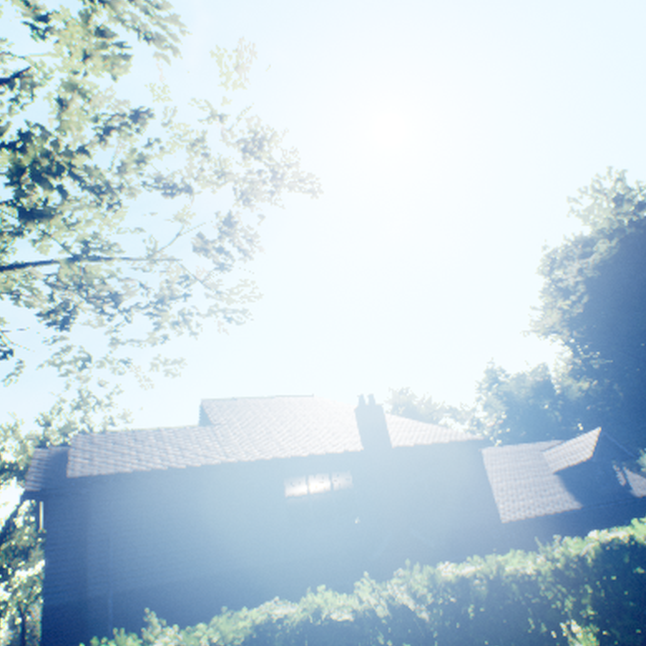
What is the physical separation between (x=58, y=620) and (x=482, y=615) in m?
12.5

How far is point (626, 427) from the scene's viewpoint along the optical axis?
55754 millimetres

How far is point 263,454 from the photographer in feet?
63.7

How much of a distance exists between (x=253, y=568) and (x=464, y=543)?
8.34 meters

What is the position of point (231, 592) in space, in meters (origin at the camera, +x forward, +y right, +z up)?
(16.87, -2.82, -8.51)

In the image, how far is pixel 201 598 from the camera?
16505mm

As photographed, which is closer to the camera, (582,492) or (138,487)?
(138,487)

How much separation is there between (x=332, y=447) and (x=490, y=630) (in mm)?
11649

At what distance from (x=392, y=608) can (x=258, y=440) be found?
1239 centimetres

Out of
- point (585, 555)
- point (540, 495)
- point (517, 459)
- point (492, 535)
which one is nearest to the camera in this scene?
point (585, 555)

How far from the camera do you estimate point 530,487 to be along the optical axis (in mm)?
24422

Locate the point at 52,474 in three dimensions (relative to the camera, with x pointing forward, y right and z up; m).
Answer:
(17.56, -8.59, -4.87)

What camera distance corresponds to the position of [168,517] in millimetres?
17336

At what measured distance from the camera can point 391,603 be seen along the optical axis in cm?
883

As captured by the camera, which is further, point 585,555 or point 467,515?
point 467,515

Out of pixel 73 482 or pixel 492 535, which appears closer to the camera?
pixel 73 482

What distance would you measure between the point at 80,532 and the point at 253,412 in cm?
860

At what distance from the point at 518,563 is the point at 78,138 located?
37.2 feet

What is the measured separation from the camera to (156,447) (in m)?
19.4

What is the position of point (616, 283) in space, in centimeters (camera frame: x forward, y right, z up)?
(4190, 2408, 319)

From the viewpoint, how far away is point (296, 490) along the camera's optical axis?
79.7ft

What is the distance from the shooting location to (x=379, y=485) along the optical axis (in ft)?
64.6

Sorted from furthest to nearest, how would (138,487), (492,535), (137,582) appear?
1. (492,535)
2. (138,487)
3. (137,582)
